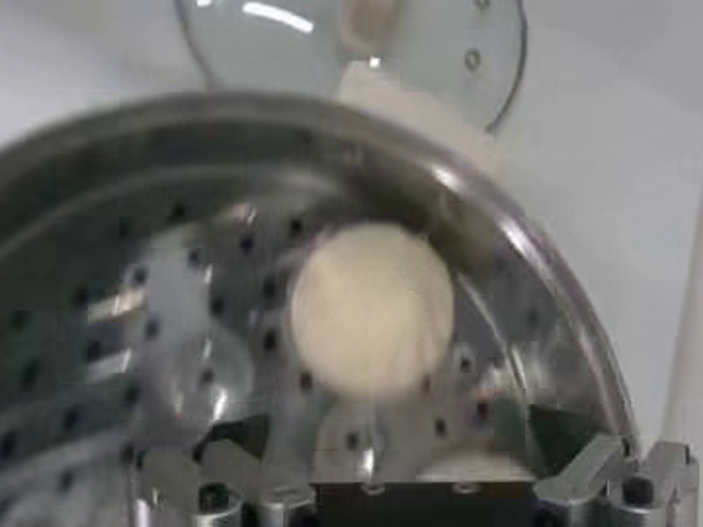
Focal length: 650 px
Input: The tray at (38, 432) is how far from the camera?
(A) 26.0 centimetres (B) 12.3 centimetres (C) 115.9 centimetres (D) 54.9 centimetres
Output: A
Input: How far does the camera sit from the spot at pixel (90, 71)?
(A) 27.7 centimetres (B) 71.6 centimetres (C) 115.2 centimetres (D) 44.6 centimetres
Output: D
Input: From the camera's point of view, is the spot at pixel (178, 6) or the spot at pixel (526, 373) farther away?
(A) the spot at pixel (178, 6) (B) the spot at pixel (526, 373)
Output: A
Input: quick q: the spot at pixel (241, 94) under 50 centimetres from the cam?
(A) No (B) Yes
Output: B
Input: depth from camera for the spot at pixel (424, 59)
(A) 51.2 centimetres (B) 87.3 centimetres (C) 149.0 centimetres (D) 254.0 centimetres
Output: A
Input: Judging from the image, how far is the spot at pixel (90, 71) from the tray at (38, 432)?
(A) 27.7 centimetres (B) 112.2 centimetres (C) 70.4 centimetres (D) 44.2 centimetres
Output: A
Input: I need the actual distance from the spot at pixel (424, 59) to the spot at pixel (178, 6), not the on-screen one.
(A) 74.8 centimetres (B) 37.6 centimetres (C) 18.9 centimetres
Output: C
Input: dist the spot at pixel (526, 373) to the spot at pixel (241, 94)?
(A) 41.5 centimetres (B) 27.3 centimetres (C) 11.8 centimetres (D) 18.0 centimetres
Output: D
